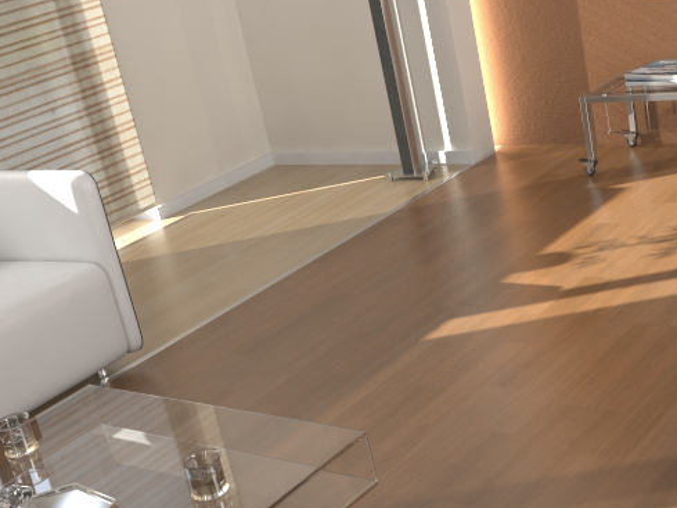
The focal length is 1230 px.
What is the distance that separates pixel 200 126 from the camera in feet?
19.3

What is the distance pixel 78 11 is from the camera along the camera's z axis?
5.29 m

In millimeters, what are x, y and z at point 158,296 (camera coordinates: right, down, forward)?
(-672, 162, 4625)

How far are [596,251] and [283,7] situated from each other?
2.37 m

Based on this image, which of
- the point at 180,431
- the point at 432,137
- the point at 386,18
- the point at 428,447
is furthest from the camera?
the point at 432,137

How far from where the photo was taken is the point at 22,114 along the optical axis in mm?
5099

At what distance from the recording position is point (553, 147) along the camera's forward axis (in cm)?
544

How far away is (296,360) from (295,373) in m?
0.09

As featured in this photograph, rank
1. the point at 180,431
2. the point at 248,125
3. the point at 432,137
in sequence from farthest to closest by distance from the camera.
the point at 248,125, the point at 432,137, the point at 180,431

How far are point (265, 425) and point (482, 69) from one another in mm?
3256

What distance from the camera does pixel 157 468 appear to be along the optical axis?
8.43 feet

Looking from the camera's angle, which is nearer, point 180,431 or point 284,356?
point 180,431

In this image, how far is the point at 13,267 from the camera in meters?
4.02

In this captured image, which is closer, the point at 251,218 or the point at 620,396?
the point at 620,396

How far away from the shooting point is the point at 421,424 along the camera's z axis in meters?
3.16

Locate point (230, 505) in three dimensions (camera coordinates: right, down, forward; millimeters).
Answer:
(-207, 484, 2346)

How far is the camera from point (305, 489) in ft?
7.83

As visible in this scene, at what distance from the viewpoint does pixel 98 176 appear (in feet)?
17.7

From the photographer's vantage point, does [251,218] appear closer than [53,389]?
No

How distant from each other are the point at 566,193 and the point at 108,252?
1.86 metres

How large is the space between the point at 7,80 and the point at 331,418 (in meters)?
2.45

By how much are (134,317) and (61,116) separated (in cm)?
162

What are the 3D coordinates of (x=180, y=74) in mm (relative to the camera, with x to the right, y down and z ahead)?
(-728, -830, 5766)
